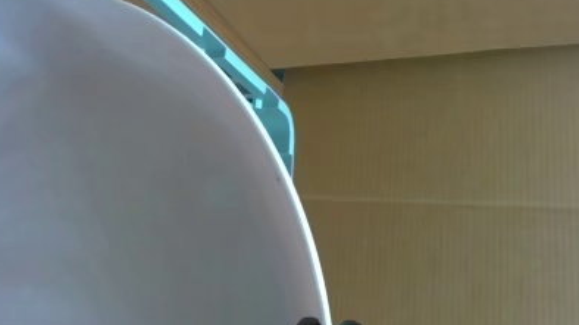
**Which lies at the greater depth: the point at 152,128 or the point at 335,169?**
point at 335,169

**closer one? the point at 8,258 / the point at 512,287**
point at 8,258

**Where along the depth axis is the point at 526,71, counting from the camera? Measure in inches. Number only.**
23.1

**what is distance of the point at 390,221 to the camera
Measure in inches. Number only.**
24.0

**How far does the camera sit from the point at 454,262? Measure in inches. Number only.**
22.2

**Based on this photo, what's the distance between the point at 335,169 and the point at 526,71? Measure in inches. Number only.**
11.0

